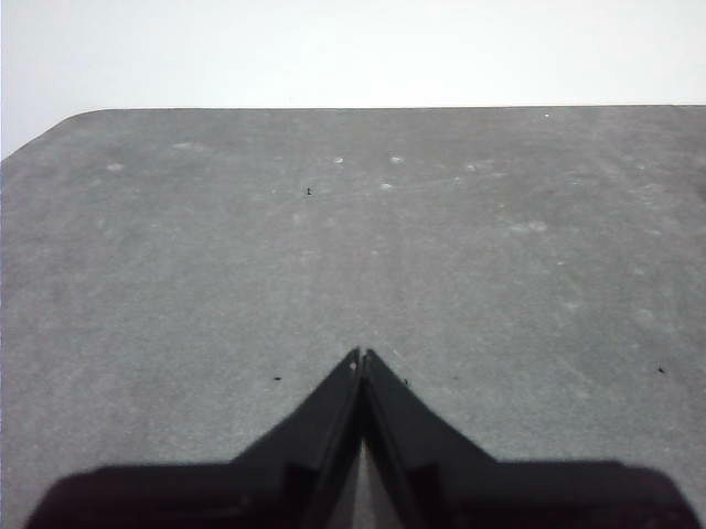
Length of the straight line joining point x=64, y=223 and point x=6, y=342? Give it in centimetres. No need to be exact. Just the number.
15
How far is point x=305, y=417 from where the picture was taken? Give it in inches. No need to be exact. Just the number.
4
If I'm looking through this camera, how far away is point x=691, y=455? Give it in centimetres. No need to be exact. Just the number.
24
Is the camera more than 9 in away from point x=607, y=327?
Yep
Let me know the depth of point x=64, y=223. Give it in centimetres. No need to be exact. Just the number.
42
